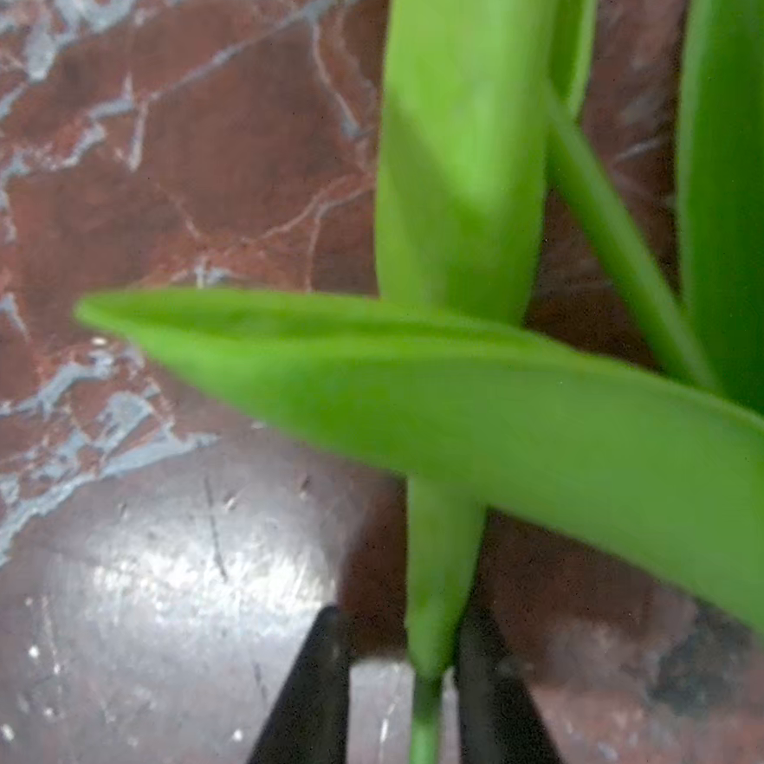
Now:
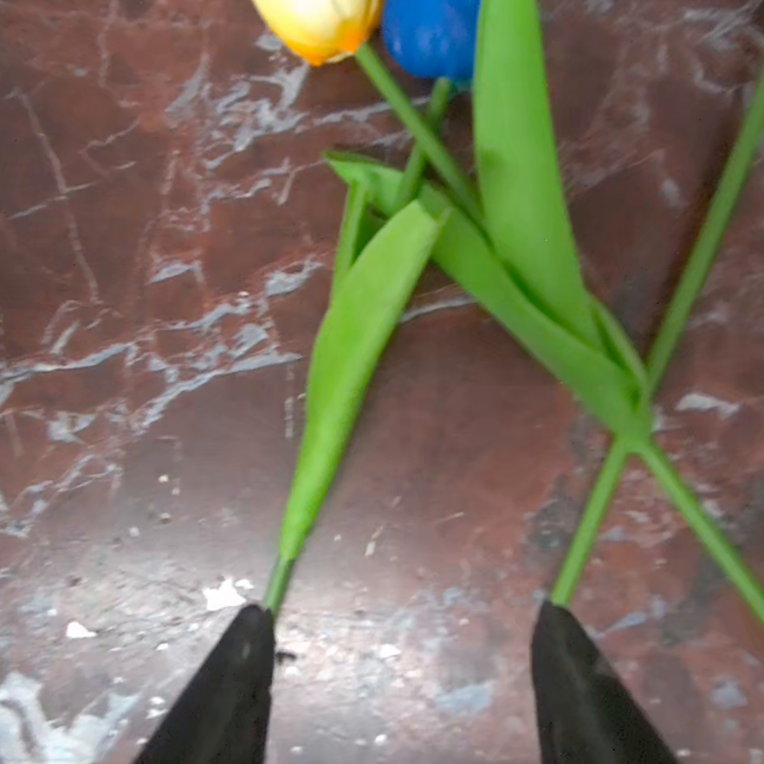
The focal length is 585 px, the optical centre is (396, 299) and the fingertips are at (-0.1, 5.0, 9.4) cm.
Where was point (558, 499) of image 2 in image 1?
[702, 628]
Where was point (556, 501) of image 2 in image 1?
[699, 633]
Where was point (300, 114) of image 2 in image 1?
out of view
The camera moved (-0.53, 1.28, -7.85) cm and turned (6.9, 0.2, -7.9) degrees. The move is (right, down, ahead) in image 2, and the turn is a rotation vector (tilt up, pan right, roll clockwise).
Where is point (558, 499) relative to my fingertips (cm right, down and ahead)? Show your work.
Same point in image 1: (702, 628)
Lens distortion: small
Without the rotation = (702, 628) rotated by (-6.9, -0.2, 7.9) degrees = (668, 771)
Parallax in y = 771 - 499 = 272 px
Pixels from centre = 771 - 299 = 472 px
Depth = (focal length · move down - pixels from centre · move ahead) / parallax = (585 · 1.28 - 472 · (-7.85)) / 272 = (748.8 - (-3705.2)) / 272 = 4454 / 272 = 16.4 cm
Right of the camera ≈ 4.5 cm
Down from the camera ≈ 5.2 cm
From the fingertips = (right, down, depth) - fingertips = (4.5, 5.2, 16.4) - (-0.1, 5.0, 9.4) = (4.6, 0.2, 7.0) cm
If I closed now, would that point be between the fingertips? no
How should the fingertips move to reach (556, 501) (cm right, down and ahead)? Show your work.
Same point in image 1: (699, 633)
Lens distortion: small
Without the rotation = (699, 633) rotated by (-6.9, -0.2, 7.9) degrees = (665, 776)
Parallax in y = 776 - 501 = 275 px
Pixels from centre = 776 - 299 = 477 px
Depth = (focal length · move down - pixels from centre · move ahead) / parallax = (585 · 1.28 - 477 · (-7.85)) / 275 = (748.8 - (-3744.45)) / 275 = 4493.25 / 275 = 16.3 cm
Right of the camera ≈ 4.5 cm
Down from the camera ≈ 5.3 cm
From the fingertips = (right, down, depth) - fingertips = (4.5, 5.3, 16.3) - (-0.1, 5.0, 9.4) = (4.6, 0.3, 6.9) cm
If I closed now, would that point be between the fingertips? no
